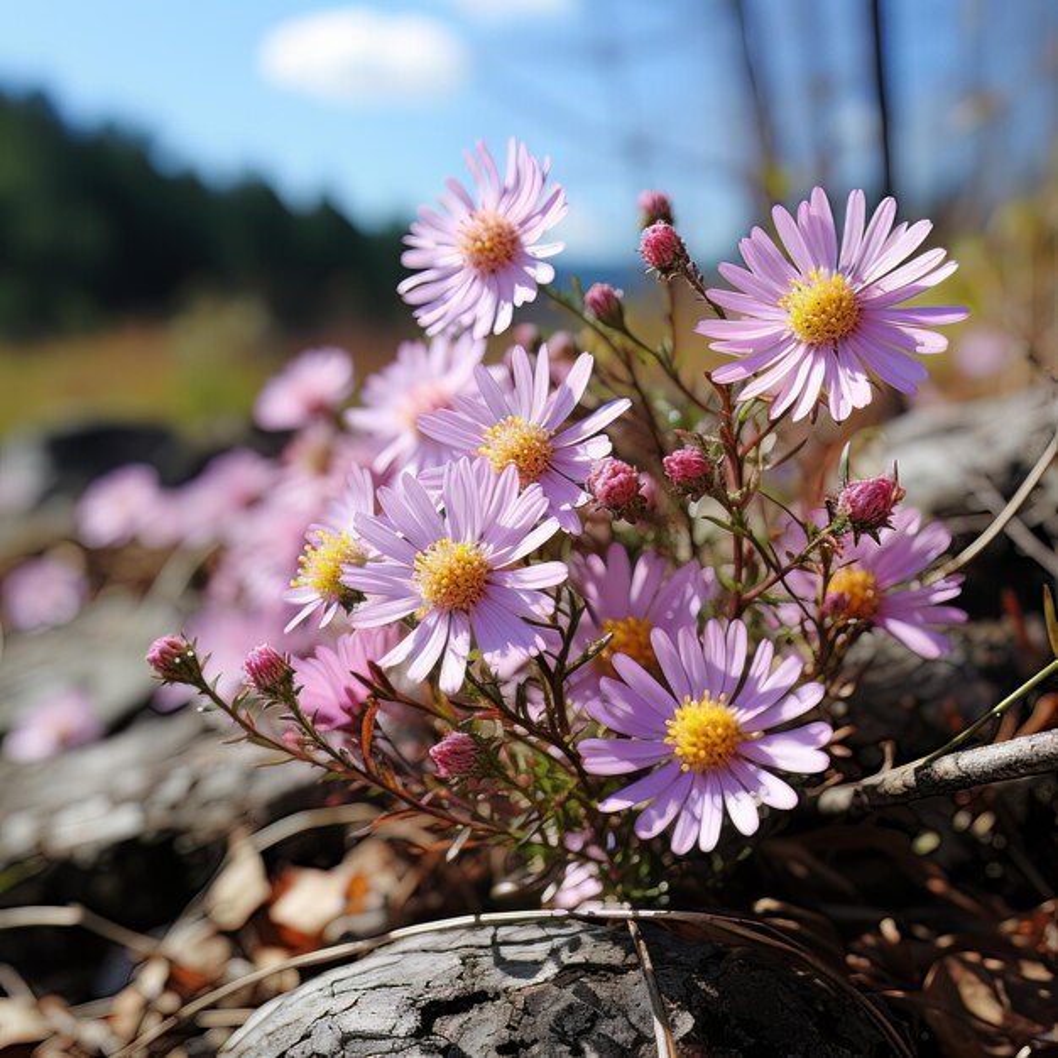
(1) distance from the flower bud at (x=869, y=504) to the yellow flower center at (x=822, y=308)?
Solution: About 27 millimetres.
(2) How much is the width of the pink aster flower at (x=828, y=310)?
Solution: About 33 millimetres.
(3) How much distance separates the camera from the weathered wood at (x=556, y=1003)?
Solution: About 222 millimetres.
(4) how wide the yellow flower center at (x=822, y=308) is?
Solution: About 10 millimetres.
